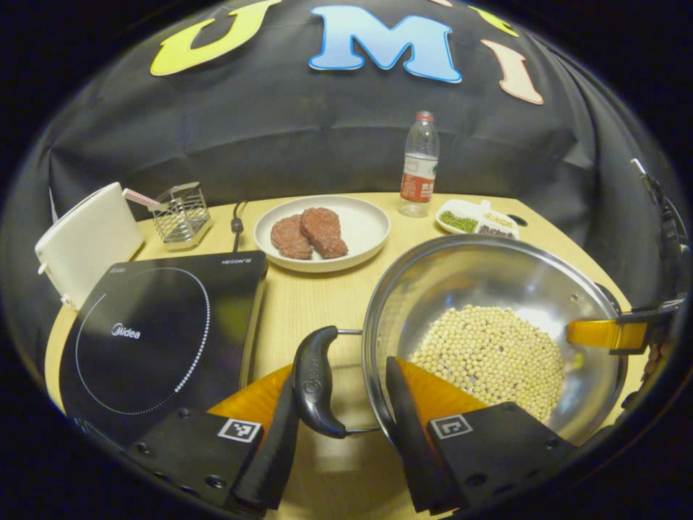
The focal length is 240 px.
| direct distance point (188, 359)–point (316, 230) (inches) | 10.1 |
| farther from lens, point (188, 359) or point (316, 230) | point (316, 230) |
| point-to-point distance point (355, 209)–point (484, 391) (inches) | 14.9 |
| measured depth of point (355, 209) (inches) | 16.5 |
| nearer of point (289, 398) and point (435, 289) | point (289, 398) |
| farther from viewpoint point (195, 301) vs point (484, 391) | point (195, 301) |
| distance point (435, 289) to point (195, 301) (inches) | 9.2 |
